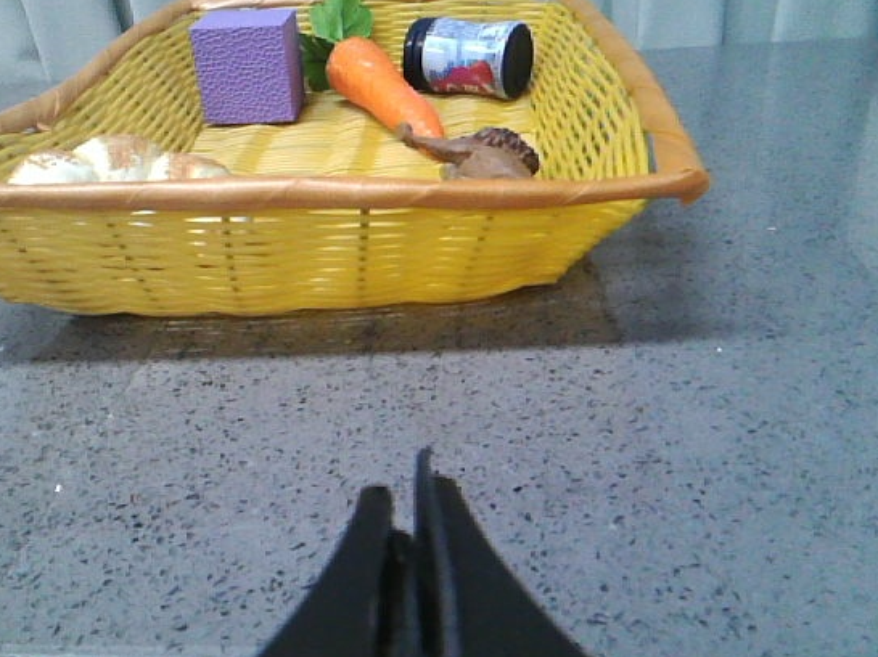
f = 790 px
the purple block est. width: 6.5 centimeters
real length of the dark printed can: 8.7 centimeters
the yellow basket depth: 25.9 centimeters
